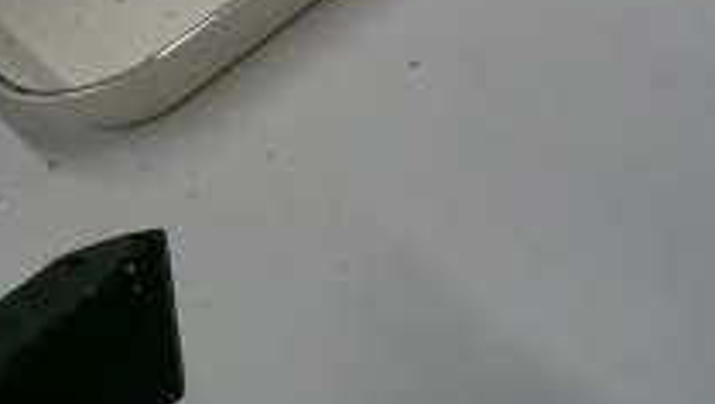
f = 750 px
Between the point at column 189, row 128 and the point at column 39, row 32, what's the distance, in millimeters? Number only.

69

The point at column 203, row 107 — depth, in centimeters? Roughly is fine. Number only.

19

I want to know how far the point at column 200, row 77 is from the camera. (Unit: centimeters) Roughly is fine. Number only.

19

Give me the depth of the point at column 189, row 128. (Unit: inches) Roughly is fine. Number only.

7

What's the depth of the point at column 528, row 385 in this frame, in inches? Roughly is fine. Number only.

5

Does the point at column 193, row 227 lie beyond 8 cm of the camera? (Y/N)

Y

